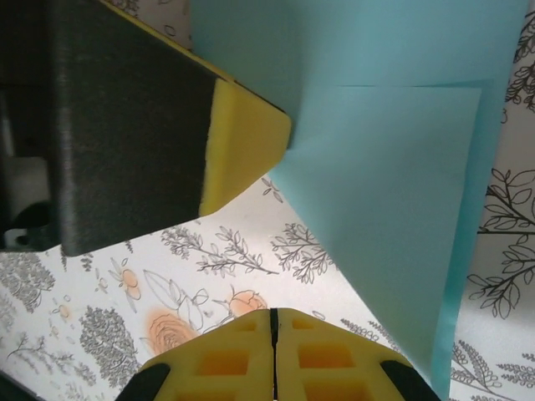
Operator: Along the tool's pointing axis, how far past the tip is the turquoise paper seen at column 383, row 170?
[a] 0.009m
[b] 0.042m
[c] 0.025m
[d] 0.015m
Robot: c
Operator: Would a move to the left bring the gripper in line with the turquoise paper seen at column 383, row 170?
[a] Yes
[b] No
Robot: b
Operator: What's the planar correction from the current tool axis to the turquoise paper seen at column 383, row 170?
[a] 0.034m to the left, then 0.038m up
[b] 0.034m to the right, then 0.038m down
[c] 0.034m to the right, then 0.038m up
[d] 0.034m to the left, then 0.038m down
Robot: c
